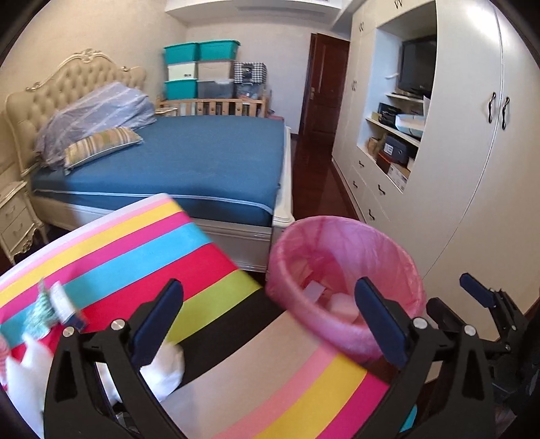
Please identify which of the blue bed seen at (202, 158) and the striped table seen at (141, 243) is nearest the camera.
the striped table
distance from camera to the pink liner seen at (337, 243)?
roughly 0.389 meters
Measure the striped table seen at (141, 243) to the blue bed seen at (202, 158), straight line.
roughly 0.722 meters
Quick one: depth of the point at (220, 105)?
roughly 2.740 meters
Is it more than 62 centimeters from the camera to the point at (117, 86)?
yes
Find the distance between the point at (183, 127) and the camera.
roughly 1.480 meters
